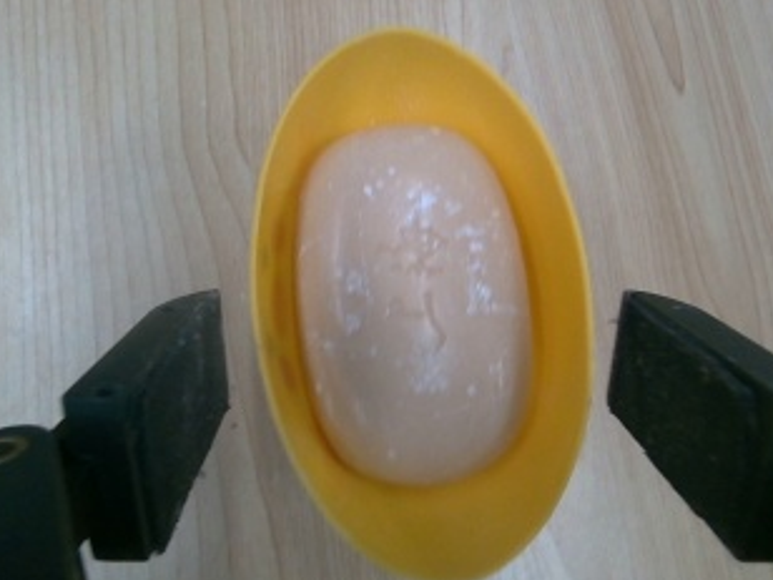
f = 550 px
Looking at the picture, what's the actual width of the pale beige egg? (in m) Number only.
0.053
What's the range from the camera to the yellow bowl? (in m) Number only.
0.125
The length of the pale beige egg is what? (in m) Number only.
0.089
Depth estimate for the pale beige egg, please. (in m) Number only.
0.126
